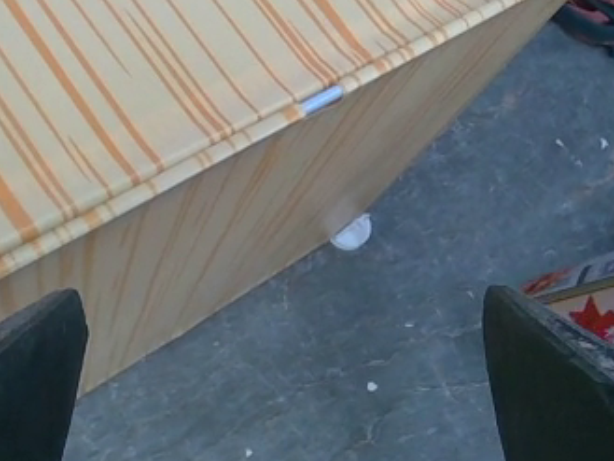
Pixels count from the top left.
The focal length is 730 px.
Estimate depth: pixel (129, 206). Tell me briefly. Answer: The camera is 18.5cm from pixel (129, 206).
I want to know how far pixel (488, 122) is from the camera. Tell me briefly. Answer: It's 62.8cm away.
Please compare pixel (344, 232) and pixel (200, 32) and say which is nearer to the camera. Tell me briefly. Answer: Pixel (200, 32).
